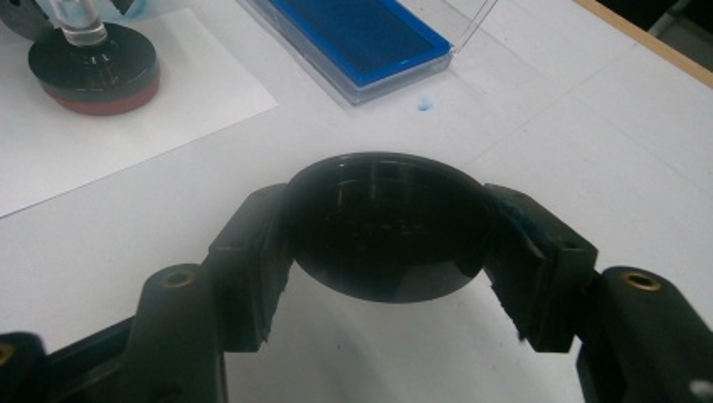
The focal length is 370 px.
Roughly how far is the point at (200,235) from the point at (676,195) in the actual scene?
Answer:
approximately 0.281 m
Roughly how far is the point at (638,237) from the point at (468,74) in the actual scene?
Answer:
approximately 0.146 m
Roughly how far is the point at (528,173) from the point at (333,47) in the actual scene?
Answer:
approximately 0.138 m
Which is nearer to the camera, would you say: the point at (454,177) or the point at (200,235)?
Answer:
the point at (454,177)
